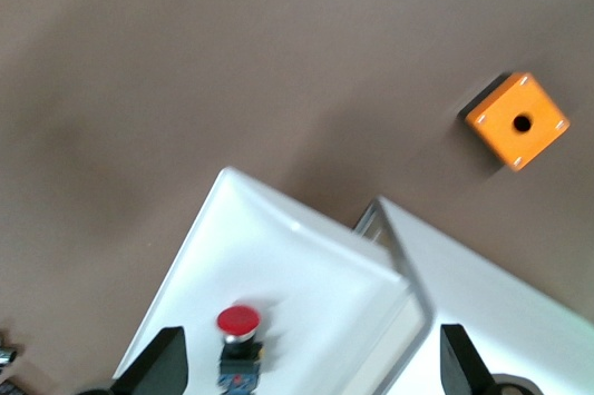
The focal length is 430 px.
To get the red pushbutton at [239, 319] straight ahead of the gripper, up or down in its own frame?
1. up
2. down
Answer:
2.
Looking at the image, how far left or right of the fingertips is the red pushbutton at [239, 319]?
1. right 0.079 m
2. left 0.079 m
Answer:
2.
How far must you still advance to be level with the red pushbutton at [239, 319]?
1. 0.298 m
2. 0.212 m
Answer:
2.
